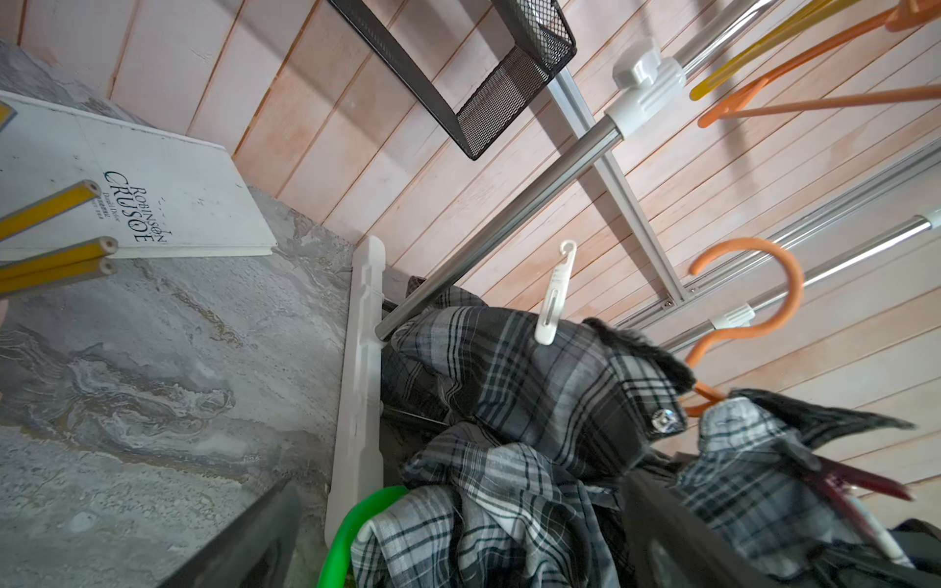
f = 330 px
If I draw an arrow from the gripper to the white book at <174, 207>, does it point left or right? left
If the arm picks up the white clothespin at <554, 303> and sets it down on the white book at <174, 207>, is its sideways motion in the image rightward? no
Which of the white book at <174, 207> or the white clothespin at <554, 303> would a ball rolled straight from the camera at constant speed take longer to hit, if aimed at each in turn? the white book
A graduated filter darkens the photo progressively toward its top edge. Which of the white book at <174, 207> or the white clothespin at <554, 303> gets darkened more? the white book
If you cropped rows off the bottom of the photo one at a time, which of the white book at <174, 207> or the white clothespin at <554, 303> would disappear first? the white clothespin
